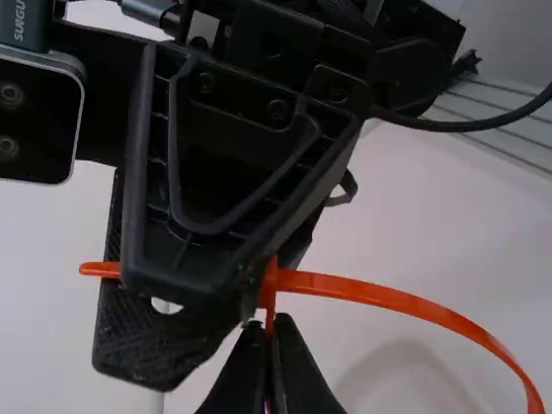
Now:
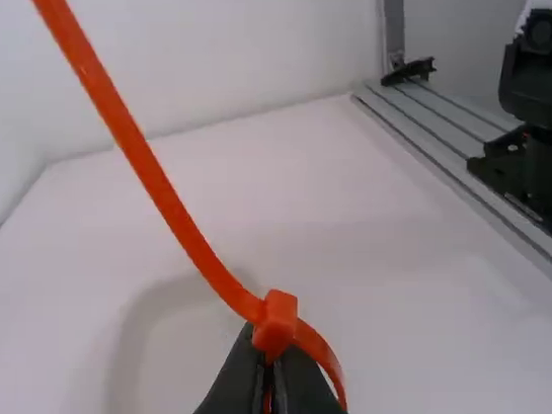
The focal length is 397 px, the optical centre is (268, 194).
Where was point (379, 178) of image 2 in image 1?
[482, 196]
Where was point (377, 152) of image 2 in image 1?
[465, 167]
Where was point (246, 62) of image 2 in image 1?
hidden
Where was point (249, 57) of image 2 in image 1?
hidden
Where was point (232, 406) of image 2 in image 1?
on the gripper
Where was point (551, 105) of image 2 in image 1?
moved
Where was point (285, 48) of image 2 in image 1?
hidden
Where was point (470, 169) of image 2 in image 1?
out of view
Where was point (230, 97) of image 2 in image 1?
hidden
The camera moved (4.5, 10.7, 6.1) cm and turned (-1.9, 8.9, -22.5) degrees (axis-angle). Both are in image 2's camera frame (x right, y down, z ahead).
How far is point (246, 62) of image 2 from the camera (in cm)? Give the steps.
Same point in image 1: hidden, so can't triangulate
Depth ≈ 81.6 cm
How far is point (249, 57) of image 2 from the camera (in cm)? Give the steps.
Same point in image 1: hidden, so can't triangulate
Depth ≈ 81.1 cm
